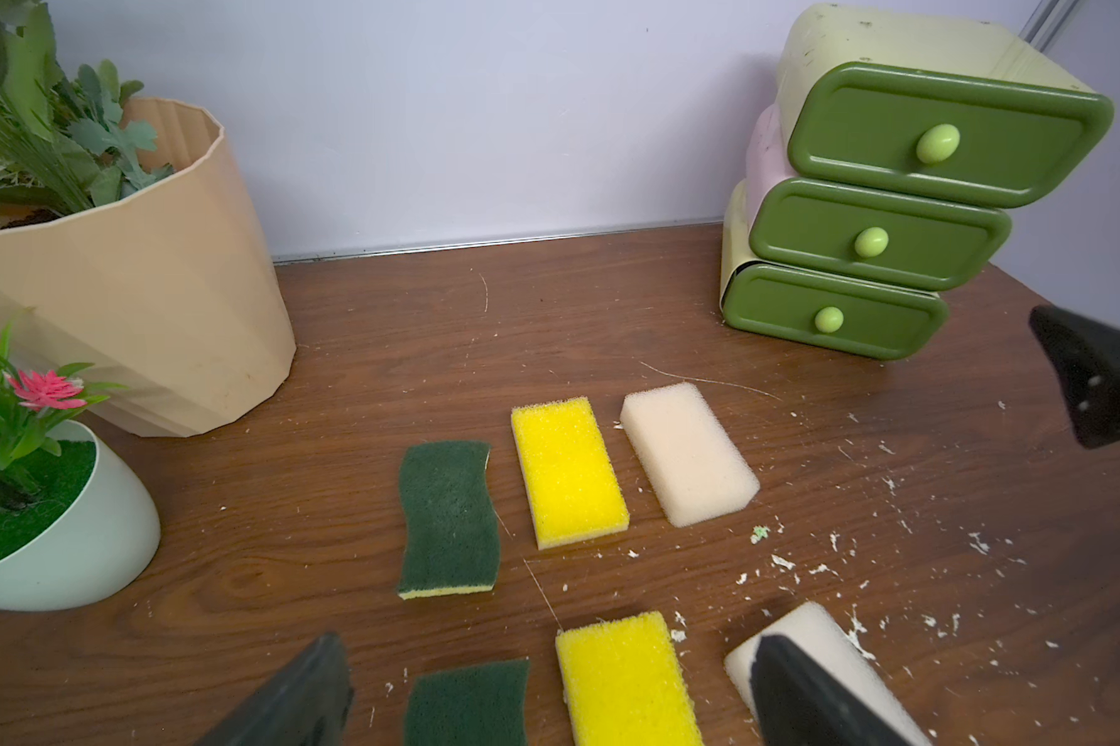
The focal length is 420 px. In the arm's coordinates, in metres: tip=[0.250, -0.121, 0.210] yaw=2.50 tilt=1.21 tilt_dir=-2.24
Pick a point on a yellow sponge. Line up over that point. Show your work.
Yellow sponge: at (577, 506)
Going straight down, the gripper lands at: (523, 743)
Offset right in the image ≈ 0.035 m
Offset up in the image ≈ 0.130 m
Image right, in the arm's axes = (cos(yaw), sin(yaw)) = (cos(2.50), sin(2.50)) = (-0.801, 0.598)
Image up, in the arm's axes = (-sin(yaw), cos(yaw)) = (-0.598, -0.801)
Move = offset right × image right + offset up × image up = 0.035 × (-0.801, 0.598) + 0.130 × (-0.598, -0.801) = (-0.106, -0.083) m
Goal = tip + move = (0.250, -0.121) + (-0.106, -0.083) = (0.144, -0.204) m
Distance to move = √((-0.106)² + (-0.083)²) = 0.135 m
Already lined up (within 0.02 m)? 0.135 ≥ 0.02, so no
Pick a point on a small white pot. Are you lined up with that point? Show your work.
Small white pot: at (83, 559)
Going straight down, the gripper lands at: (523, 743)
Offset right in the image ≈ -0.263 m
Offset up in the image ≈ 0.075 m
Image right, in the arm's axes = (cos(yaw), sin(yaw)) = (cos(2.50), sin(2.50)) = (-0.801, 0.598)
Image up, in the arm's axes = (-sin(yaw), cos(yaw)) = (-0.598, -0.801)
Move = offset right × image right + offset up × image up = -0.263 × (-0.801, 0.598) + 0.075 × (-0.598, -0.801) = (0.166, -0.217) m
Goal = tip + move = (0.250, -0.121) + (0.166, -0.217) = (0.416, -0.338) m
Distance to move = √(0.166² + (-0.217)²) = 0.273 m
Lined up (within 0.02 m)? 0.273 ≥ 0.02, so no
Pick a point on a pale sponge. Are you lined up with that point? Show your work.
Pale sponge: at (699, 472)
Going straight down, the gripper lands at: (523, 743)
Offset right in the image ≈ 0.132 m
Offset up in the image ≈ 0.157 m
Image right, in the arm's axes = (cos(yaw), sin(yaw)) = (cos(2.50), sin(2.50)) = (-0.801, 0.598)
Image up, in the arm's axes = (-sin(yaw), cos(yaw)) = (-0.598, -0.801)
Move = offset right × image right + offset up × image up = 0.132 × (-0.801, 0.598) + 0.157 × (-0.598, -0.801) = (-0.200, -0.047) m
Goal = tip + move = (0.250, -0.121) + (-0.200, -0.047) = (0.050, -0.168) m
Distance to move = √((-0.200)² + (-0.047)²) = 0.205 m
Lined up (within 0.02 m)? 0.205 ≥ 0.02, so no
